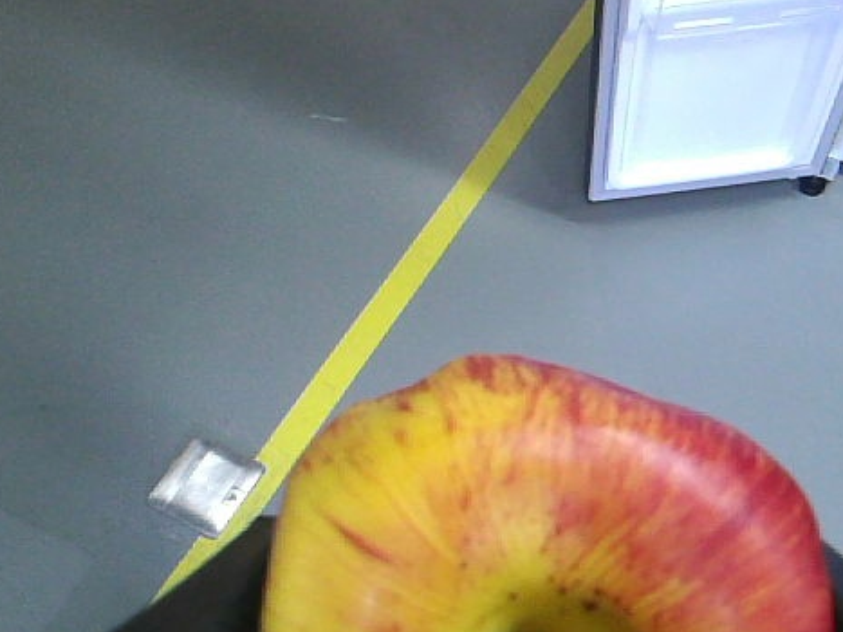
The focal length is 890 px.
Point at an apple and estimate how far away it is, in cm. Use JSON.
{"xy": [549, 596], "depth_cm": 10.2}
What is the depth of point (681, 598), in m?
0.10
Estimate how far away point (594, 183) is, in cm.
139.4
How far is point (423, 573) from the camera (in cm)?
9.7
